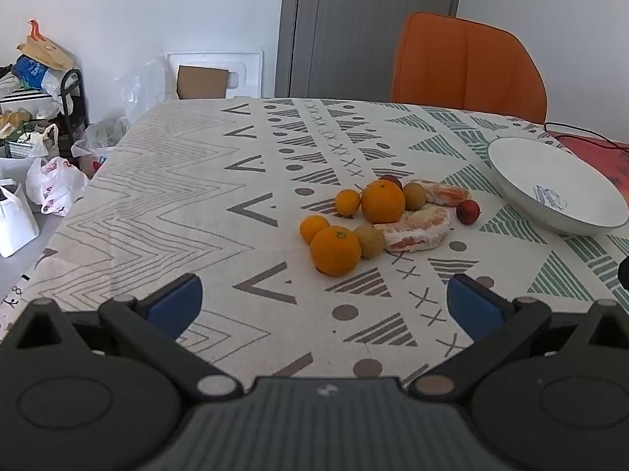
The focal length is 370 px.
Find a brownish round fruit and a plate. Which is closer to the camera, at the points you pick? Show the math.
Brownish round fruit: at (370, 237), depth ≈ 28.9 cm
Plate: at (540, 178), depth ≈ 44.0 cm
Compare the depths: 28.9 < 44.0
Answer: brownish round fruit
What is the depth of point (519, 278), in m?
0.287
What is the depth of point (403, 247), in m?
0.301
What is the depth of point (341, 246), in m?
0.264
